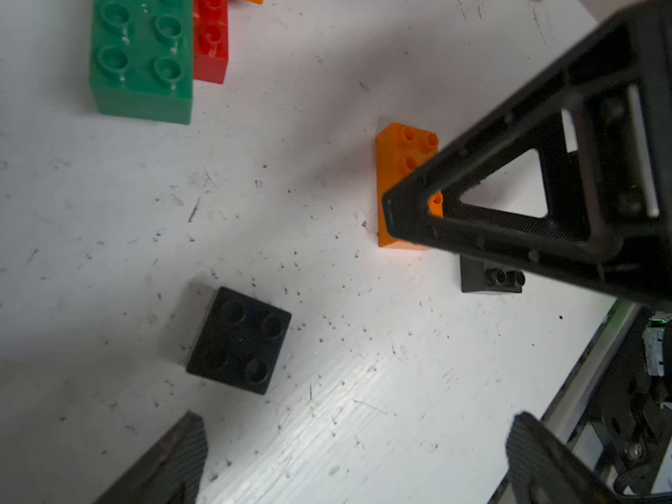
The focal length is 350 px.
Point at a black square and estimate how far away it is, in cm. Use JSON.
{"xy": [236, 352], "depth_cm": 13.7}
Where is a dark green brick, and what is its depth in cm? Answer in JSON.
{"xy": [141, 31], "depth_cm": 12.9}
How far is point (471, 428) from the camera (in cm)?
20.4
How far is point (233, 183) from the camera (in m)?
0.169
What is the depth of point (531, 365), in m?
0.236
